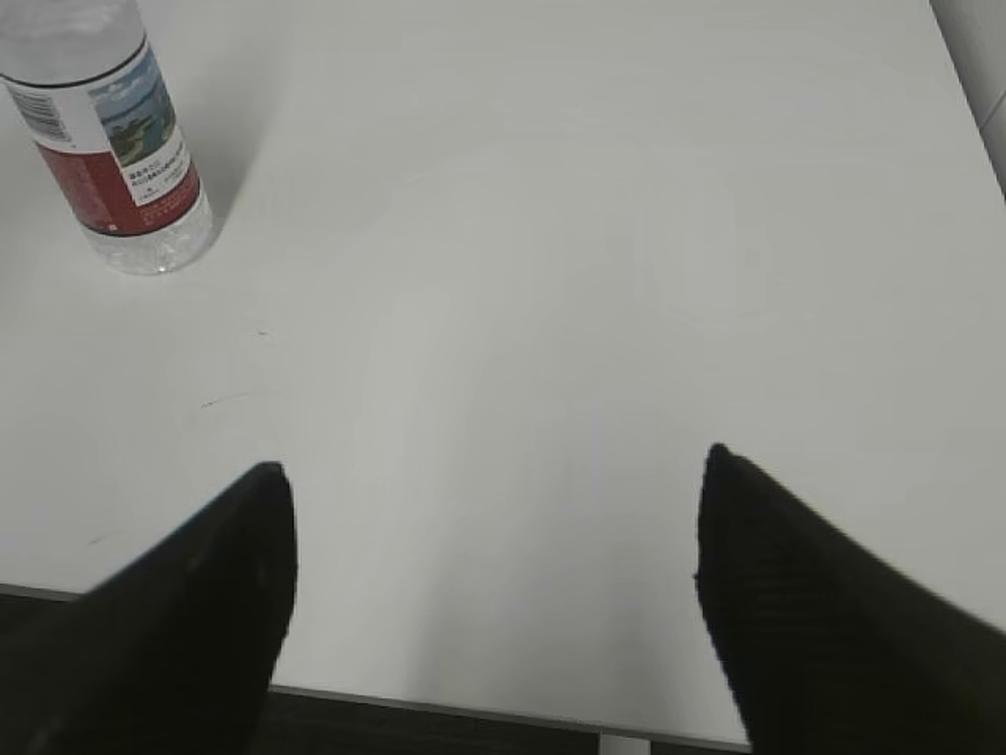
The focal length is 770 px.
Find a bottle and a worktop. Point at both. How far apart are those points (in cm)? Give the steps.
Bottle: at (118, 148), depth ≈ 35.3 cm
Worktop: at (596, 235), depth ≈ 45.9 cm
Gap in the image plane ≈ 23.1 cm
Depth gap = 45.9 − 35.3 = 10.6 cm
Distance = √(gap in the image plane² + depth gap²) = √(23.1² + 10.6²) = 25.4 cm
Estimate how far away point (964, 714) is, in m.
0.059
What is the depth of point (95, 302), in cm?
41.0
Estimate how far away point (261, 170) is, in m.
0.474
